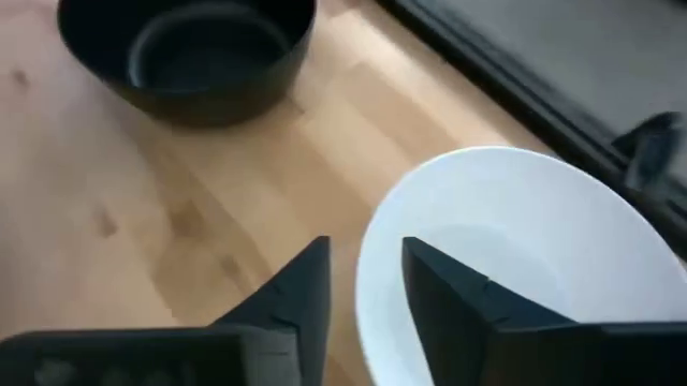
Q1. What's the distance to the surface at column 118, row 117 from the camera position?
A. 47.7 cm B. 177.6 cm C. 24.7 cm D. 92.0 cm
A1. C

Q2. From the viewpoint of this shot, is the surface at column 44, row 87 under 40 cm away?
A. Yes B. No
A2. A

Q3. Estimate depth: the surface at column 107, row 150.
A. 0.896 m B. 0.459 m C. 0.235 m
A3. C

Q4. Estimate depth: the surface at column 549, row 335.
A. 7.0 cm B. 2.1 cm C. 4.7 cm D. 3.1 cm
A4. C

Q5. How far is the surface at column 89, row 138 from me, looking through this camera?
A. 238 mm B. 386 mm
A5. A

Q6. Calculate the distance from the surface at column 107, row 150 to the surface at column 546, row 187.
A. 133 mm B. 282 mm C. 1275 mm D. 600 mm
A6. B

